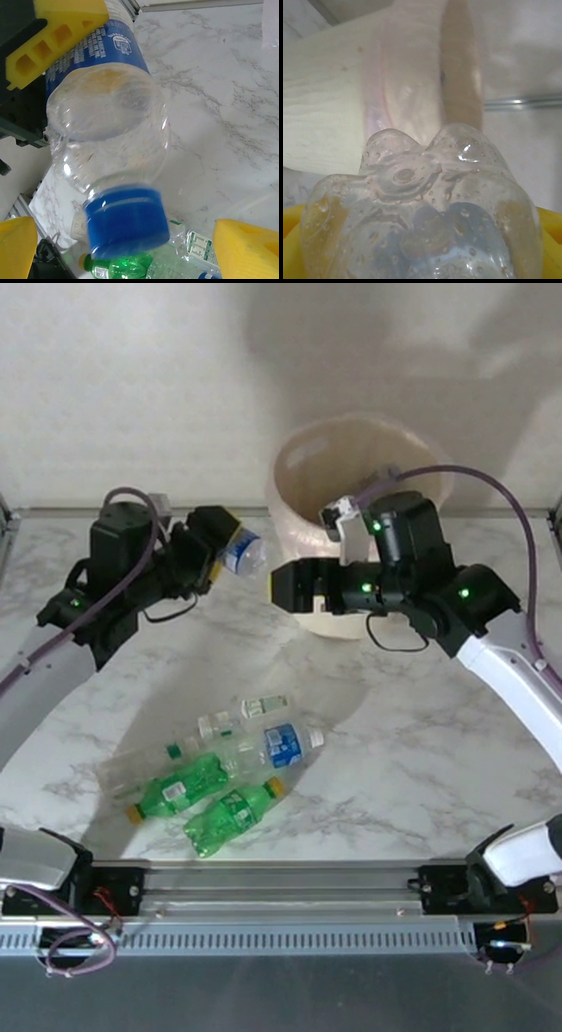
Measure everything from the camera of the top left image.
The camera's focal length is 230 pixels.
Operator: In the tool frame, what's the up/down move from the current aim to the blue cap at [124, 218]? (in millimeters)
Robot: 8 mm up
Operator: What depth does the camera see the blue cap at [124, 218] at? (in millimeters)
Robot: 87 mm
